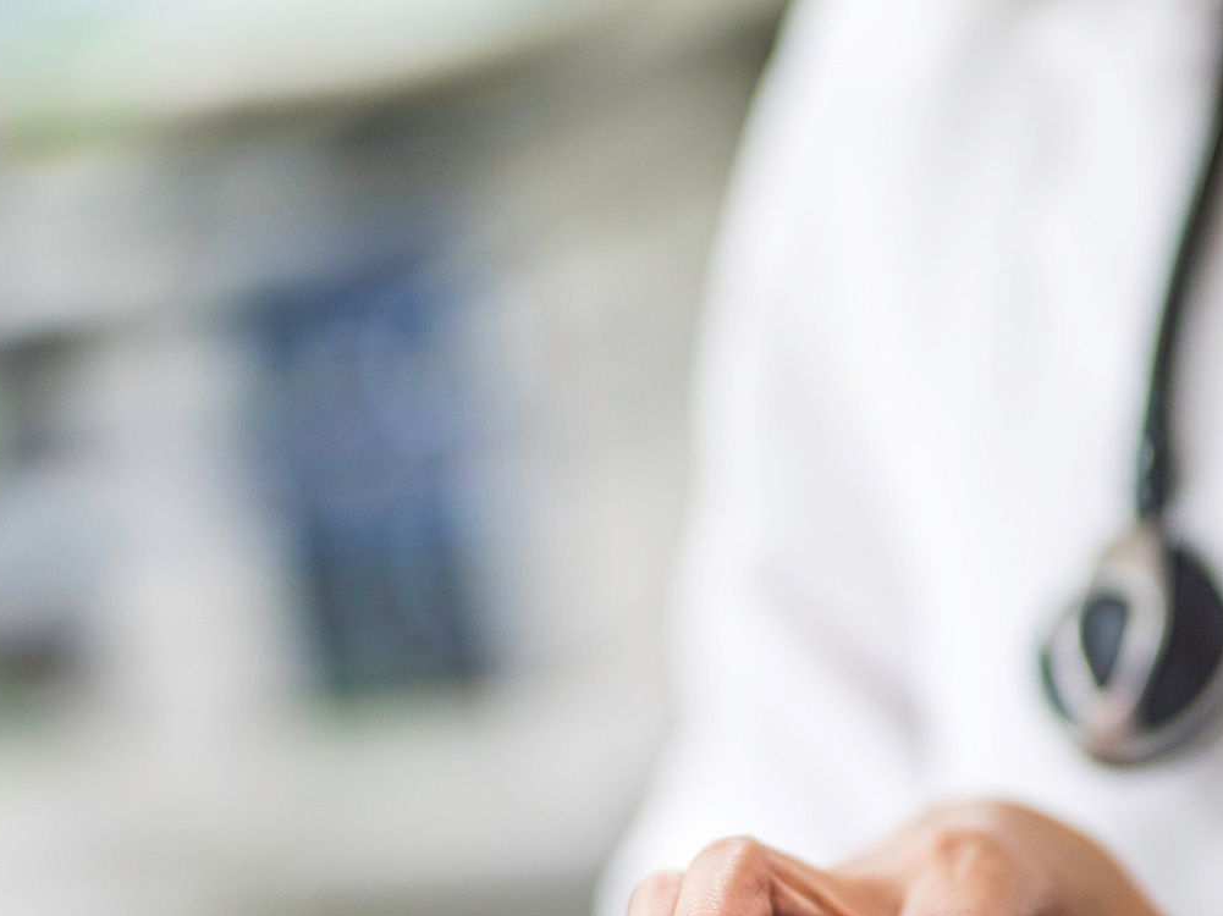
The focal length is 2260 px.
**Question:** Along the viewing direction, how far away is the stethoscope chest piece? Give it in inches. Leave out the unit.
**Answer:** 19.8

